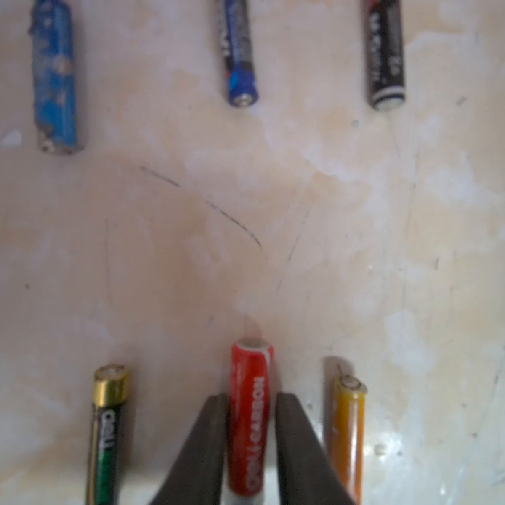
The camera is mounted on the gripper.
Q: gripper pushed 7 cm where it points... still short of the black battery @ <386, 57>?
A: no
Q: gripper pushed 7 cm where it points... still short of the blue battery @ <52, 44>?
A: no
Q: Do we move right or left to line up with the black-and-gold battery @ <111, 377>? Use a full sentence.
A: To line up with the black-and-gold battery @ <111, 377>, the gripper must shift left.
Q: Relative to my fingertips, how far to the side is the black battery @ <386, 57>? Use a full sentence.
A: The left/right displacement of the black battery @ <386, 57> relative to the tool tip is 46 mm to the right.
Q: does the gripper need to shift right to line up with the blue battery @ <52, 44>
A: no
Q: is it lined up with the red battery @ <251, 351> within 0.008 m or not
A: no
